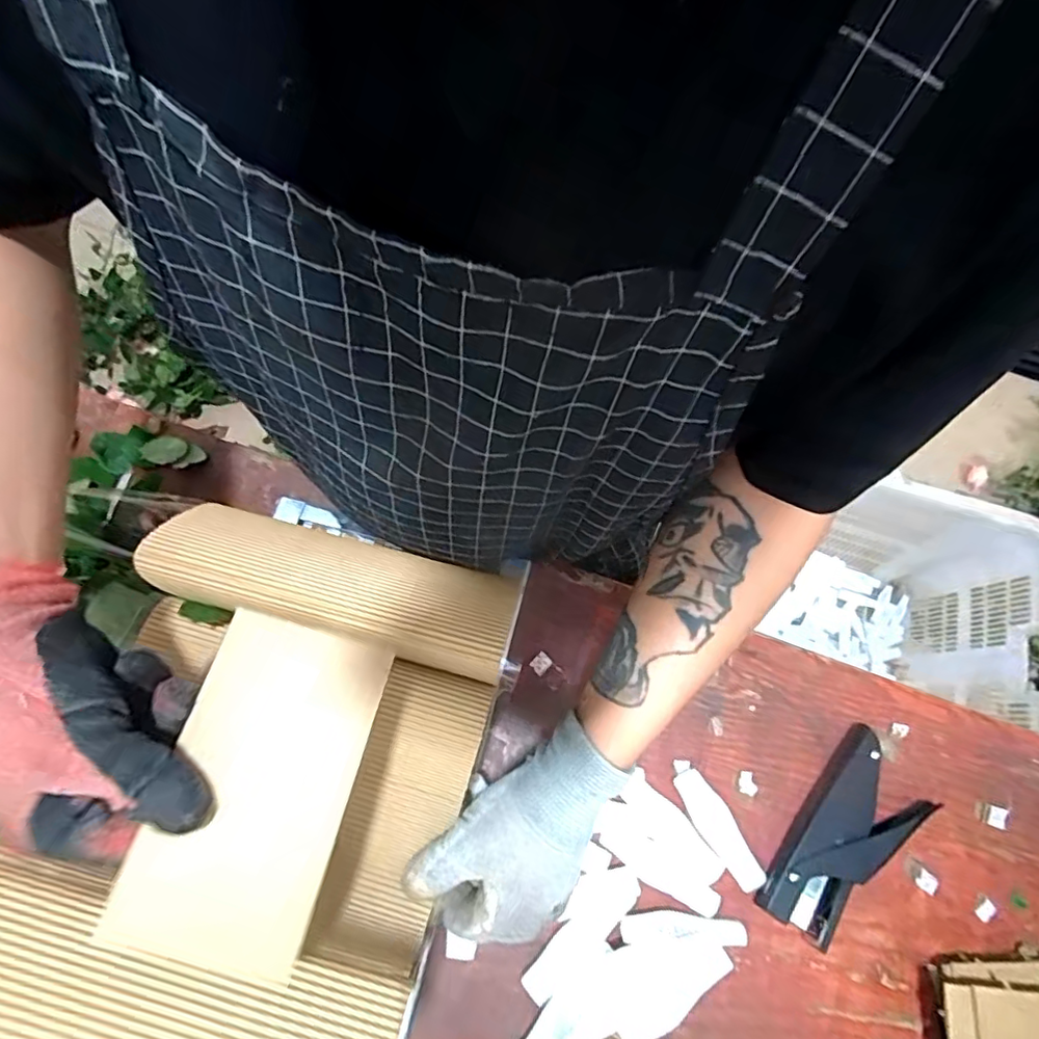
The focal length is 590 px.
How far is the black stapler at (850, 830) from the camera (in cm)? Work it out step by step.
Opposite edges: (883, 748), (758, 907)
True span ≈ 14.7 cm
Span in pixels = sqrt((883 - 758)^2 + (907 - 748)^2) = 202 px
Depth = focal length * true span / span in pixels = 590 * 14.7 / 202 = 42.9 cm
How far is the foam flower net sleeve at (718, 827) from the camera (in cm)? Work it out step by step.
Opposite edges: (674, 763), (764, 883)
True span ≈ 11.1 cm
Span in pixels = sqrt((764 - 674)^2 + (883 - 763)^2) = 150 px
Depth = focal length * true span / span in pixels = 590 * 11.1 / 150 = 43.7 cm
